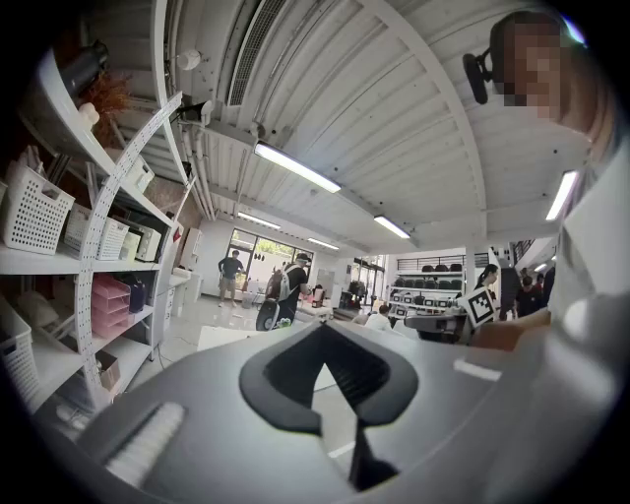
Q1. Is the spot at pixel (294, 273) less than 1 m from the camera?
a: Yes
b: No
A1. b: No

Q2. i need the depth for the spot at pixel (387, 215)
a: 1.69 m
b: 0.94 m
c: 3.02 m
A2. c: 3.02 m

Q3. Find the depth of the spot at pixel (241, 222).
a: 9.02 m
b: 5.01 m
A3. b: 5.01 m

Q4. For this image, determine the depth of the spot at pixel (186, 261).
a: 3.07 m
b: 5.31 m
A4. a: 3.07 m

Q5. In this image, which is closer: the spot at pixel (208, 286) or the spot at pixel (401, 138)?
a: the spot at pixel (401, 138)
b: the spot at pixel (208, 286)
A5. a: the spot at pixel (401, 138)

